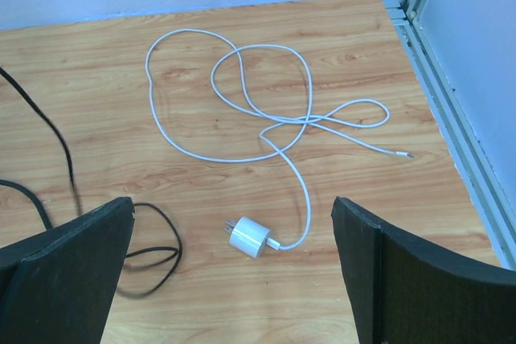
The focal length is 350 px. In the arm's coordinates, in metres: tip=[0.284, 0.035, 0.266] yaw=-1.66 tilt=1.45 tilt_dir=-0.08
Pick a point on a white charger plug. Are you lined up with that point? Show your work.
White charger plug: pixel (249, 235)
Where the gripper would land if it went straight down: (254, 312)
Offset right in the picture ≈ -0.003 m
Offset up in the picture ≈ 0.070 m
Picture right, in the arm's axes = (cos(yaw), sin(yaw)) = (cos(-1.66), sin(-1.66)) = (-0.089, -0.996)
Picture up, in the arm's axes = (-sin(yaw), cos(yaw)) = (0.996, -0.089)
Move = offset right × picture right + offset up × picture up = -0.003 × (-0.089, -0.996) + 0.070 × (0.996, -0.089) = (0.070, -0.003) m
Goal = tip + move = (0.284, 0.035) + (0.070, -0.003) = (0.354, 0.032) m
Distance to move = √(0.070² + (-0.003)²) = 0.070 m
Lined up (within 0.02 m)? 0.070 ≥ 0.02, so no
